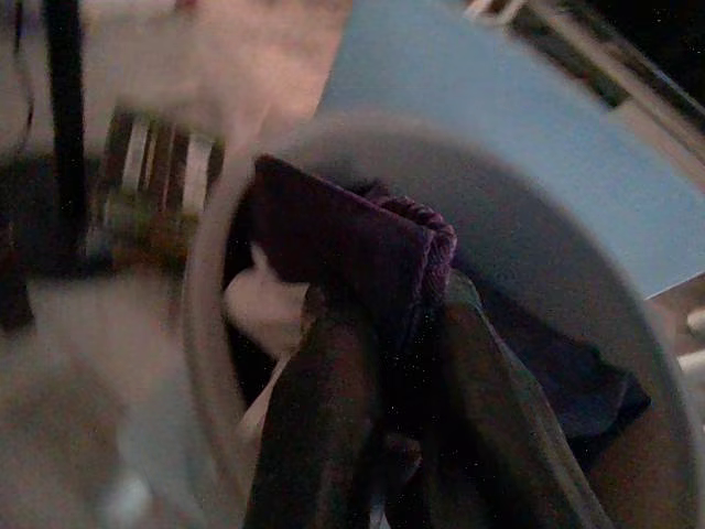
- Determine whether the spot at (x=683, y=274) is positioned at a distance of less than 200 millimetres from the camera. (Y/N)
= N
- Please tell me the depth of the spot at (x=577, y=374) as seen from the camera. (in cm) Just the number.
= 30.0
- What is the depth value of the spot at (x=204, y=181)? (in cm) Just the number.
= 74.5
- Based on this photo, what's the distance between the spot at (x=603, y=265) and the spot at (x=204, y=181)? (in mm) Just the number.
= 614
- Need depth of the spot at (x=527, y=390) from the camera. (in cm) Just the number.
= 6.2
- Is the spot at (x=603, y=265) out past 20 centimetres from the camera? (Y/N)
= Y
